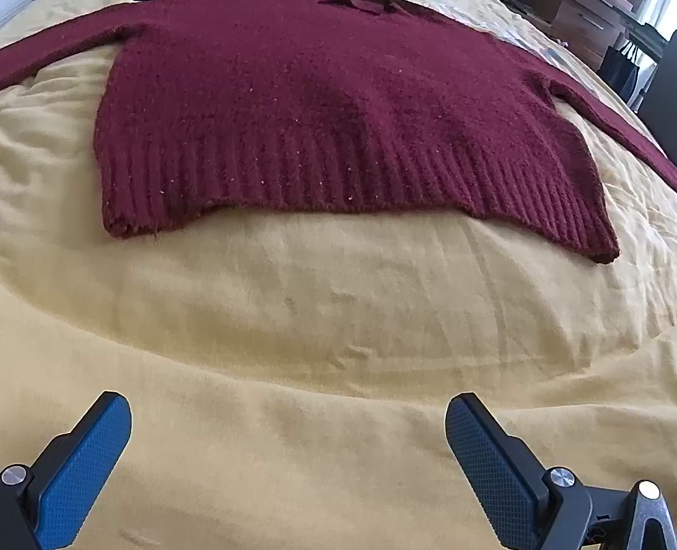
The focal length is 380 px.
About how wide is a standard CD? A standard CD is about 12 centimetres across.
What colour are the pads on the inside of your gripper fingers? The pads on my gripper fingers are blue.
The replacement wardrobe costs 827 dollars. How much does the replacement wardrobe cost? The replacement wardrobe costs 827 dollars.
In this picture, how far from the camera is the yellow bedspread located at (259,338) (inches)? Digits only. 7.0
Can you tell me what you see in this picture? A dark red knitted sweater is spread out on a yellow bedspread, with my two gripper fingers in the foreground and some dark furniture in the background.
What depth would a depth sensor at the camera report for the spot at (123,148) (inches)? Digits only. 8.2
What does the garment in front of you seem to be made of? Knitted yarn, perhaps wool.
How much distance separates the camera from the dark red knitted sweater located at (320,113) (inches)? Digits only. 10.2
